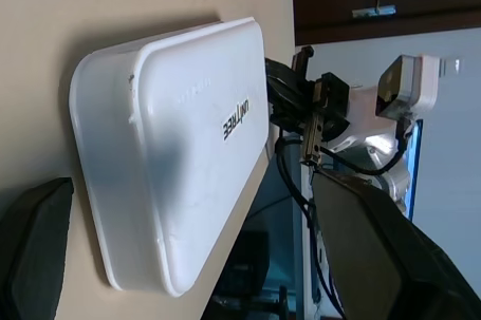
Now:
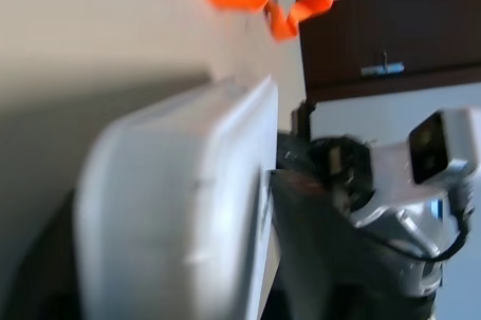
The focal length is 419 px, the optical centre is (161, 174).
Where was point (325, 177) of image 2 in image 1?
[308, 106]
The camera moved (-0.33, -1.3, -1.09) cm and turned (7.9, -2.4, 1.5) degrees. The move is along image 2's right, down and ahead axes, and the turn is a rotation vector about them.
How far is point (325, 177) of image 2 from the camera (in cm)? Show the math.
Match in image 1: (308, 106)
Lens distortion: small
With the camera's turn undone = (308, 106) rotated by (-7.9, 2.4, -1.5) degrees = (325, 160)
Parallax in y = 160 - 177 = -17 px
Pixels from centre = 160 - 174 = -14 px
Depth = (focal length · move down - pixels from centre · move ahead) / parallax = (419 · (-1.3) - (-14) · (-1.09)) / (-17) = (-544.7 - 15.26) / (-17) = -559.96 / (-17) = 32.9 cm
